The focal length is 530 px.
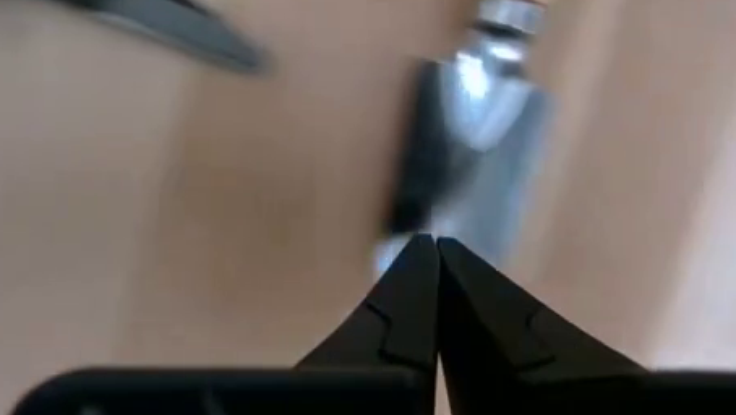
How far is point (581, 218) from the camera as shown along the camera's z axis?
0.139 metres

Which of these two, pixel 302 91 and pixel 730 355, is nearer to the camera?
pixel 302 91

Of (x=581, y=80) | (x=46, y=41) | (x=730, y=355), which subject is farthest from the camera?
(x=730, y=355)

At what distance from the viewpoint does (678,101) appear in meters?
0.141

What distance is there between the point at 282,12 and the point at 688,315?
14.5 cm

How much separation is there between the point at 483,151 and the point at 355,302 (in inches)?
1.83

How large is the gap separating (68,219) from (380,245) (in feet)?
0.214

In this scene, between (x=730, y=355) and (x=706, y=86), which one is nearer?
(x=706, y=86)

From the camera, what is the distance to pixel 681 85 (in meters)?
0.140

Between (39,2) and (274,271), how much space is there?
7.0 cm

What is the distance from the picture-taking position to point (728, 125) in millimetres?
147

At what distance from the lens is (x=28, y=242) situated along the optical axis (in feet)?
0.345

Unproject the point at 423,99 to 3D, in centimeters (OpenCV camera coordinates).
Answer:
(1.3, -2.5, 11.8)

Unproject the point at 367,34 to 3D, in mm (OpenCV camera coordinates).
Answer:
(0, -38, 114)

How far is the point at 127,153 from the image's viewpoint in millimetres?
107

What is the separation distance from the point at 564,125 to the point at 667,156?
3.6 centimetres

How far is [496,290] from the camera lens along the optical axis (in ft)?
0.259

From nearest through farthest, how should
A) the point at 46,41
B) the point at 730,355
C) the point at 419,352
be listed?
the point at 419,352, the point at 46,41, the point at 730,355

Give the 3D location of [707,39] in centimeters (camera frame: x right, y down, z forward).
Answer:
(9.5, -4.7, 13.9)

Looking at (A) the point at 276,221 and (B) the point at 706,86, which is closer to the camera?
(A) the point at 276,221

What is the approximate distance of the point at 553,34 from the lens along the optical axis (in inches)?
4.97

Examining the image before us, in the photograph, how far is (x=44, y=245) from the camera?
4.18 inches
